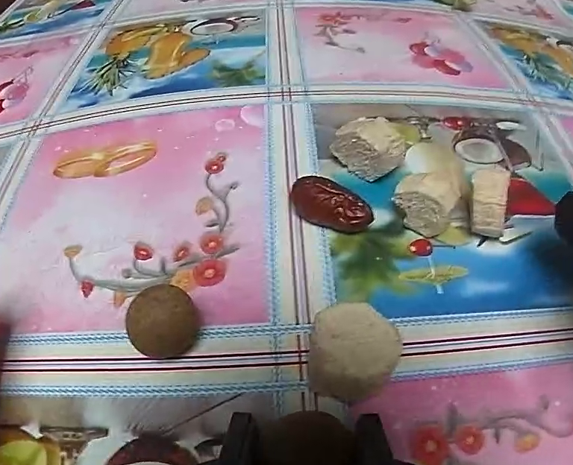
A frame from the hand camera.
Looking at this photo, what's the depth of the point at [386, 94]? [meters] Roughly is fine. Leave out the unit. 0.24
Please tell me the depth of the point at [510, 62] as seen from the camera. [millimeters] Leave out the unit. 282
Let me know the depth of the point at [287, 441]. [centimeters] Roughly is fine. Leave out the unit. 10
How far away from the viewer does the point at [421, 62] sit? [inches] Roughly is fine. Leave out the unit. 11
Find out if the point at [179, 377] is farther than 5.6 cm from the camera yes
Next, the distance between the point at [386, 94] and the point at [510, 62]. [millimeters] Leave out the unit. 117
